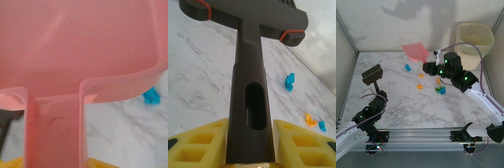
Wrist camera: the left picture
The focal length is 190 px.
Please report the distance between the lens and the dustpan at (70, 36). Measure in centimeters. 14.7 cm
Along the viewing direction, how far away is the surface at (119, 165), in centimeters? 44.6 cm
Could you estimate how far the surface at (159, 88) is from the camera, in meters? 0.518 m
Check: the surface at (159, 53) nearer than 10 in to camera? yes
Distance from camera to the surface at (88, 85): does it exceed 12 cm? no
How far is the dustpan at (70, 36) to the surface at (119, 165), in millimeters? 382 mm
